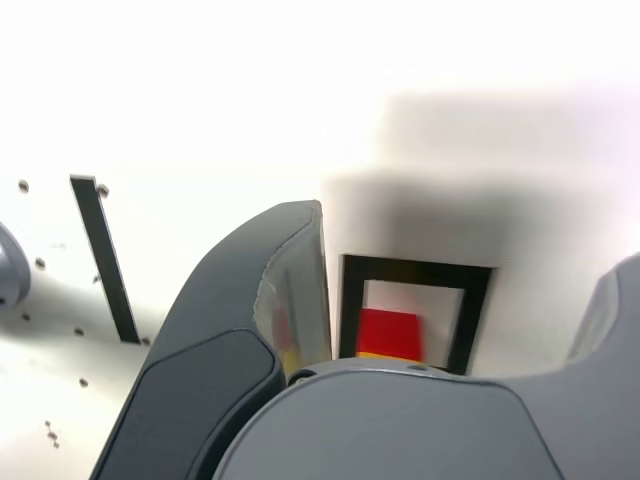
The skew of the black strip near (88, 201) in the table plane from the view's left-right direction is 90 degrees.
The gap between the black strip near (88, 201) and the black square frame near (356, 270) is 17.2 centimetres.
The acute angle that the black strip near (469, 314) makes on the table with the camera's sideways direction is 88 degrees.
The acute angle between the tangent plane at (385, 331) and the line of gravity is 8 degrees.
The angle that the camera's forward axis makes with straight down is 29 degrees.
